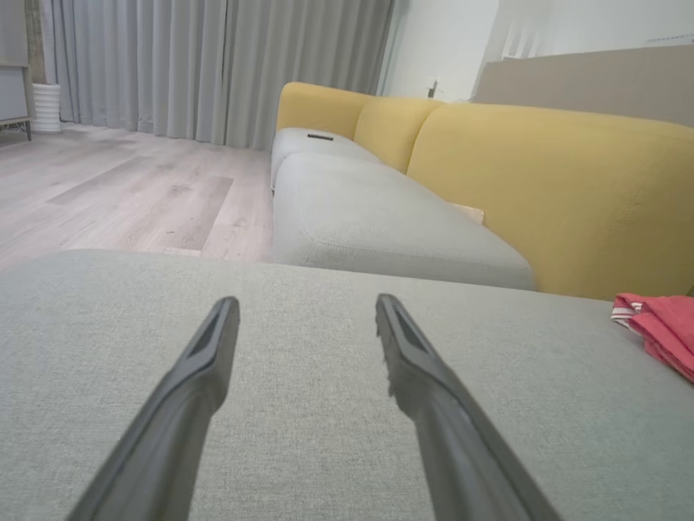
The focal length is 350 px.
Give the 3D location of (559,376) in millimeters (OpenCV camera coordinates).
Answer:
(206, 113, 358)

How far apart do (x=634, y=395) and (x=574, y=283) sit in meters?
0.500

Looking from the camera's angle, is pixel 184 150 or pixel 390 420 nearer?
pixel 390 420

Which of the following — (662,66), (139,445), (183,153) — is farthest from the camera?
(183,153)

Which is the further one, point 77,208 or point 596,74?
point 77,208

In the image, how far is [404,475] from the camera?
0.227 metres

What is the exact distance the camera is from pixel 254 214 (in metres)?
1.771

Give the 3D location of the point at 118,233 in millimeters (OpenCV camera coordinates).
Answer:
(-875, -107, 1263)

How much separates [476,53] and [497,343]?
196.2cm

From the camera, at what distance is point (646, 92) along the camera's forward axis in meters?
1.028

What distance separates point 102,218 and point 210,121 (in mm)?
2467

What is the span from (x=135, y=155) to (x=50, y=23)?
5.946ft

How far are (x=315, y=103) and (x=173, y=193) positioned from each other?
1446 millimetres

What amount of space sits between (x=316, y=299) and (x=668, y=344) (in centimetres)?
41.1

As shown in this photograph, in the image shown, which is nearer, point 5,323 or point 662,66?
point 5,323

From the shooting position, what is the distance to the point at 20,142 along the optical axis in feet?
7.121

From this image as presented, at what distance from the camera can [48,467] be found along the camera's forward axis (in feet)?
0.573

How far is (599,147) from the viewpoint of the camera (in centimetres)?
80.1

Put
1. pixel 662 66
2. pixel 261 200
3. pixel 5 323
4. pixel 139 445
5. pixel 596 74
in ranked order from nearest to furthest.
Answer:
1. pixel 139 445
2. pixel 5 323
3. pixel 662 66
4. pixel 596 74
5. pixel 261 200

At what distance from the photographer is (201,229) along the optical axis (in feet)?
4.770

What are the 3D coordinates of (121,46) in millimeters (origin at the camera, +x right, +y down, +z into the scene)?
(-2083, -1993, 3056)

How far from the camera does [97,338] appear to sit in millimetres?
271

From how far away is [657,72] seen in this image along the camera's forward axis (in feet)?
3.294
